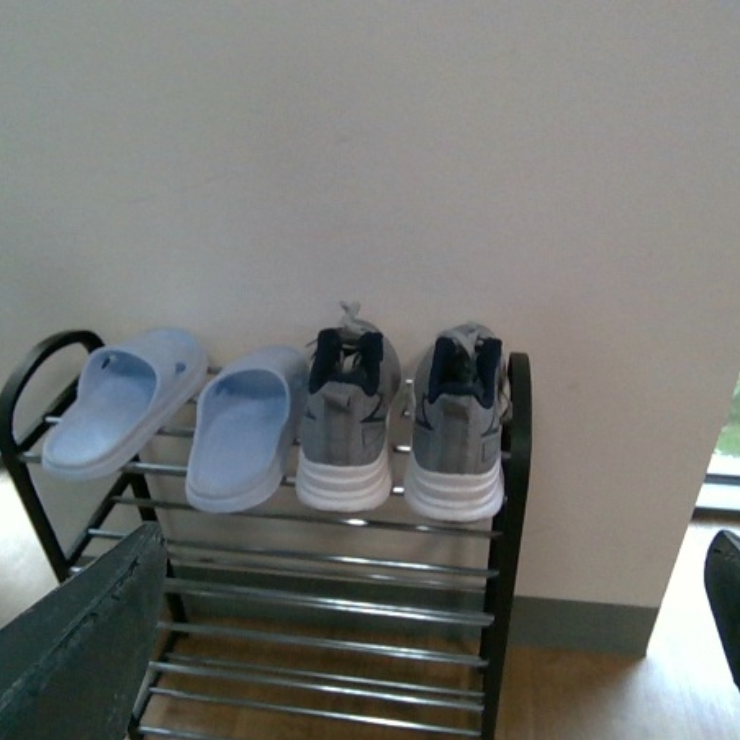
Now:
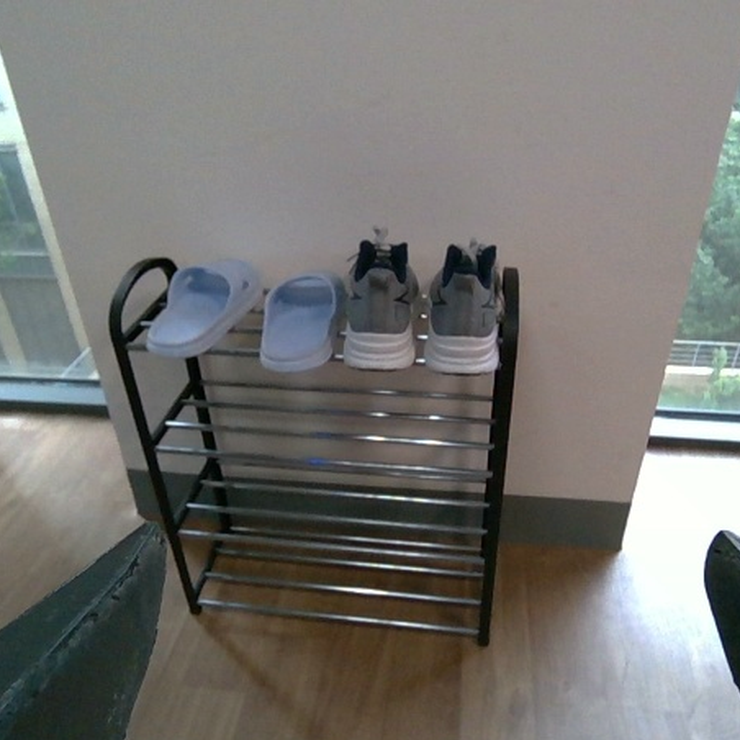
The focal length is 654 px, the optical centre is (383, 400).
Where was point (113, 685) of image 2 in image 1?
on the gripper
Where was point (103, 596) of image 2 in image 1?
on the gripper
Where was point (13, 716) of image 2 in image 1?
on the gripper
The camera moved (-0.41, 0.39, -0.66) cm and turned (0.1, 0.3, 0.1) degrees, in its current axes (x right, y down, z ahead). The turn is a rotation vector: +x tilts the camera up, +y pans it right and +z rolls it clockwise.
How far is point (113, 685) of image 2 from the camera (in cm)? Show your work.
Match in image 1: it moves with the camera, so can't triangulate
Estimated depth: about 8.4 cm
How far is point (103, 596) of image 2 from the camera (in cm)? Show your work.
Match in image 1: it moves with the camera, so can't triangulate
Estimated depth: about 8.1 cm
